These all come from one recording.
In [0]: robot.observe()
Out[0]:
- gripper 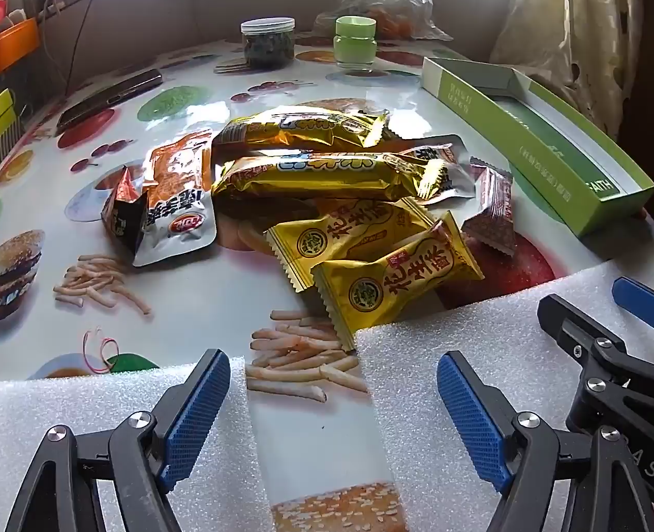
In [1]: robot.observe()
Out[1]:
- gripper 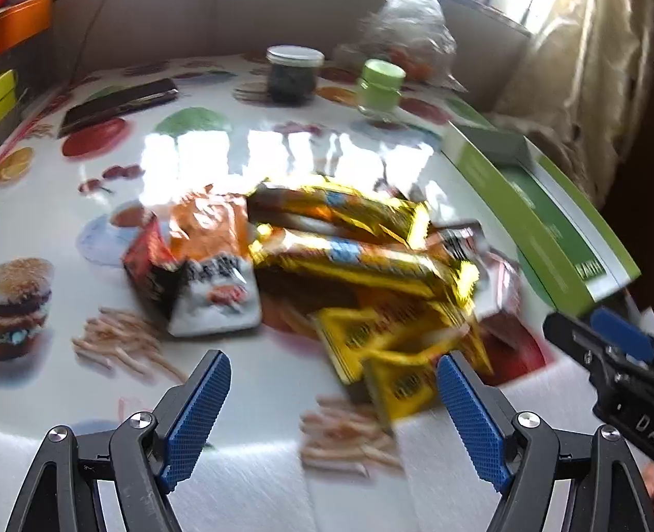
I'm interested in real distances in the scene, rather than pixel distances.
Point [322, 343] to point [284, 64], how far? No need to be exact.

Roughly 0.33 meters

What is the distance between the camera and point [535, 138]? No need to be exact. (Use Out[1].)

Roughly 0.58 meters

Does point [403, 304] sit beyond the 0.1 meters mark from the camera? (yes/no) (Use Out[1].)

Yes

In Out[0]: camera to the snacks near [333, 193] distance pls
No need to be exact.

Roughly 0.16 meters

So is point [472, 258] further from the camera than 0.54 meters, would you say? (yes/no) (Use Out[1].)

No

